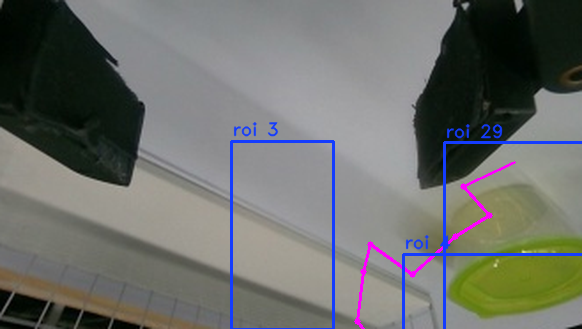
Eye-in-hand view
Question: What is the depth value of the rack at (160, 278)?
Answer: 35.9 centimetres.

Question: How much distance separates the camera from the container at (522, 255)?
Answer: 23.8 centimetres.

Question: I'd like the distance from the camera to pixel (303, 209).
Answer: 30.5 centimetres.

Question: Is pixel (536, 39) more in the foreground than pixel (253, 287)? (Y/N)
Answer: Y.

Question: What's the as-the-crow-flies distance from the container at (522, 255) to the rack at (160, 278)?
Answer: 30.1 centimetres.

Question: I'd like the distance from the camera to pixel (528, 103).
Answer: 6.3 centimetres.

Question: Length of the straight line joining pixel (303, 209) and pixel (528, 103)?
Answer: 24.9 centimetres.

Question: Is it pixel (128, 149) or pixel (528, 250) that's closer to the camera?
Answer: Pixel (128, 149).

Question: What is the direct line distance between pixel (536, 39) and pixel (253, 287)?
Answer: 35.0 centimetres.

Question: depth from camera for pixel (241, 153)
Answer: 26.5 centimetres.

